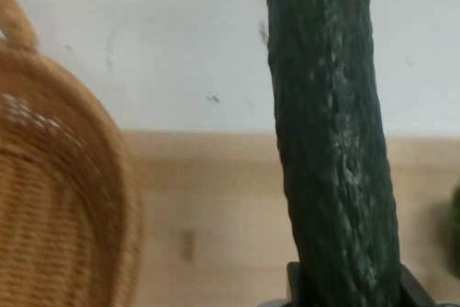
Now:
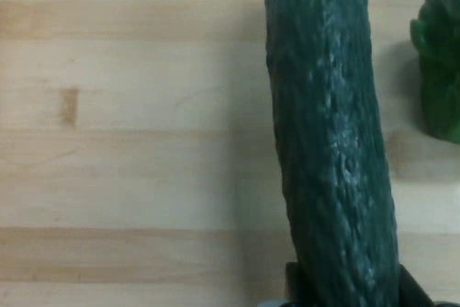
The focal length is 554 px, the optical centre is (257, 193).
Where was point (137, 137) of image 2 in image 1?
[239, 271]
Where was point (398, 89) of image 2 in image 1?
[435, 240]
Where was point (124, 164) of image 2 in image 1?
[231, 293]
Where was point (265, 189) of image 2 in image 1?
out of view
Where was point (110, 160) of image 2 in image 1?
[220, 289]
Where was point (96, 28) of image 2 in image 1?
[206, 182]
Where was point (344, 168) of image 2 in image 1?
moved
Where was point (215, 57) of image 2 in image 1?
hidden
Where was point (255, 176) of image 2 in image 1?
hidden
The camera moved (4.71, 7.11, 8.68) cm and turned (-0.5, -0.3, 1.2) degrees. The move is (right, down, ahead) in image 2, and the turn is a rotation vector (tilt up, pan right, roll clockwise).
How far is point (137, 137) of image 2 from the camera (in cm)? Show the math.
Same point in image 1: (239, 271)
Lens distortion: small
Without the rotation = (239, 271) rotated by (0.5, 0.3, -1.2) degrees = (244, 266)
Parallax in y = 266 - 137 = 129 px
Pixels from centre = 266 - 193 = 73 px
Depth = (focal length * move down - pixels from centre * move ahead) / parallax = (554 * 7.11 - 73 * 8.68) / 129 = (3938.94 - 633.64) / 129 = 3305.3 / 129 = 25.6 cm
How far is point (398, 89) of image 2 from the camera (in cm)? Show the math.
Same point in image 1: (435, 240)
Lens distortion: small
Without the rotation = (435, 240) rotated by (0.5, 0.3, -1.2) degrees = (439, 231)
Parallax in y = 231 - 89 = 142 px
Pixels from centre = 231 - 193 = 38 px
Depth = (focal length * move down - pixels from centre * move ahead) / parallax = (554 * 7.11 - 38 * 8.68) / 142 = (3938.94 - 329.84) / 142 = 3609.1 / 142 = 25.4 cm
